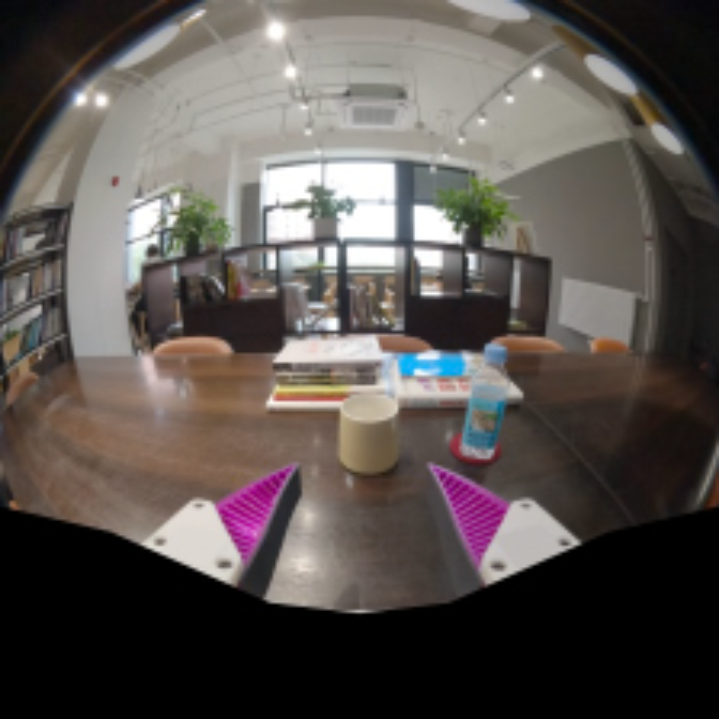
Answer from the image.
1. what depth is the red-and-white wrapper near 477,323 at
No red-and-white wrapper in this image
